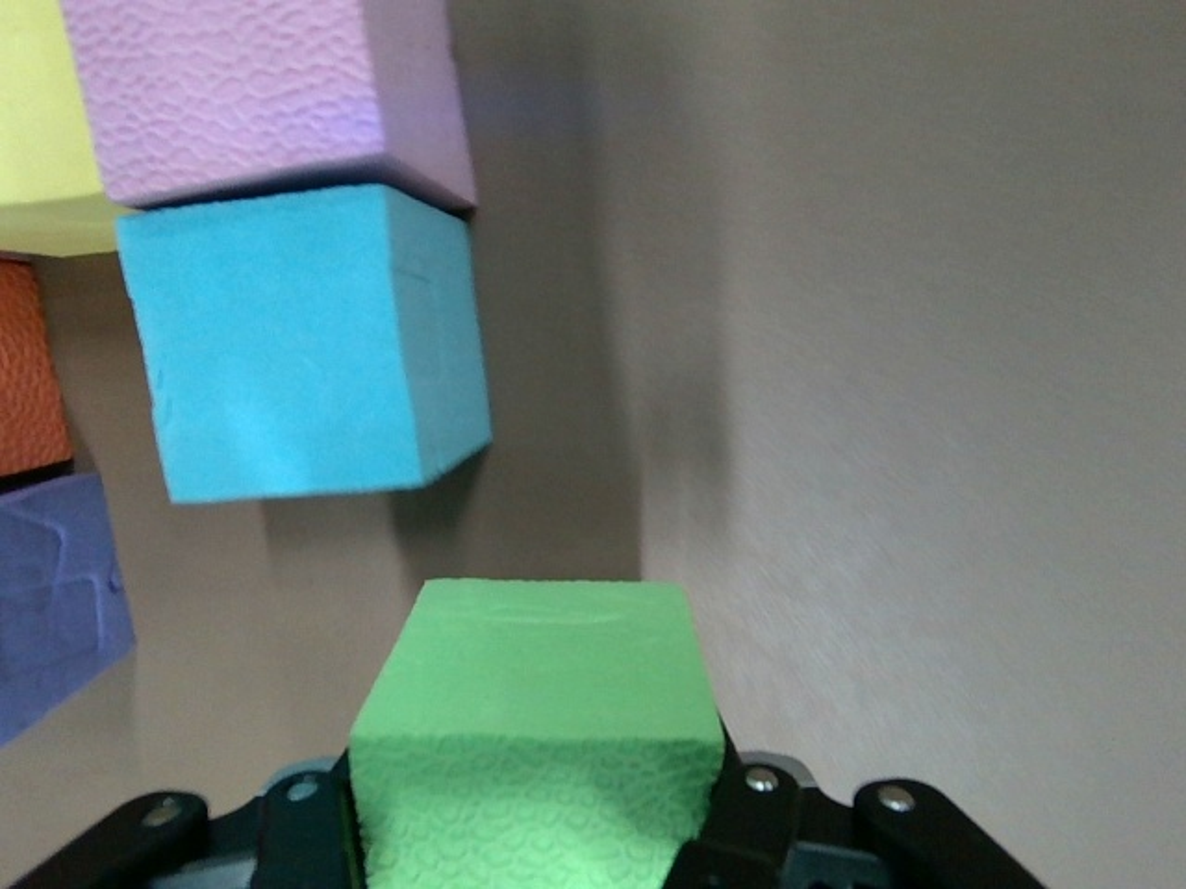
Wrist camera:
<question>To reach the green block near (538,745) in this image, which way should the yellow block near (56,212) go vertically?</question>
<answer>down</answer>
<question>is the blue block near (306,319) more than 40 mm across
Write 1 for yes and 0 for no.</question>
<answer>1</answer>
<question>Relative to the blue block near (306,319), tell me if the green block near (538,745) is right or left in the image.</question>
<answer>right</answer>
<question>What 3D move in camera directions (left/right, up/down, forward/back) takes the yellow block near (56,212) to the position of the blue block near (306,319)? Answer in millimetres.</question>
<answer>right: 58 mm, down: 25 mm and back: 9 mm</answer>
